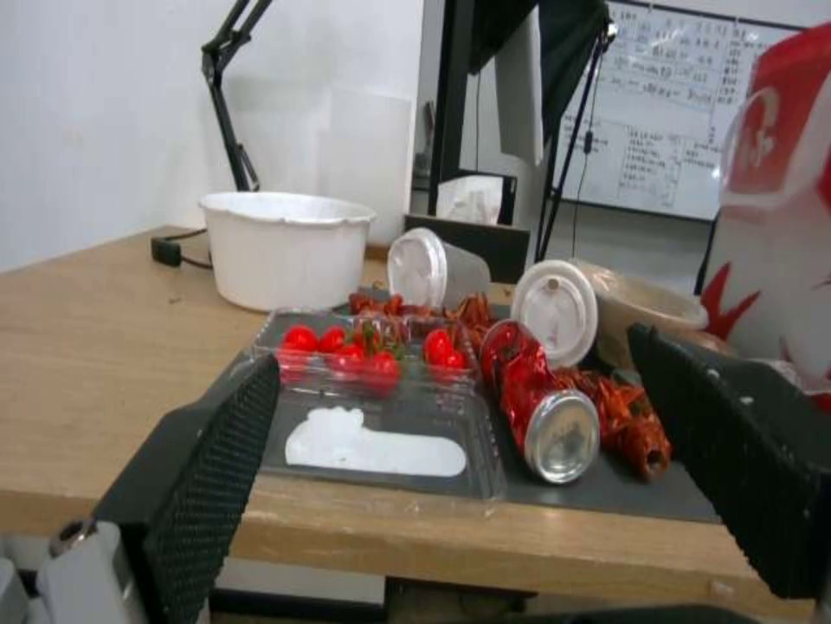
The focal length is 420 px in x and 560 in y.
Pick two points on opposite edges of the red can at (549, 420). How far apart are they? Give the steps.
Real span ≈ 12.5 cm
Edges: (482, 345), (588, 465)
Span in the image = √((588 - 482)² + (465 - 345)²) = 160 px
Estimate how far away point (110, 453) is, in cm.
25.7
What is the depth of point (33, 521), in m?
0.226
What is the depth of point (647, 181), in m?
2.587
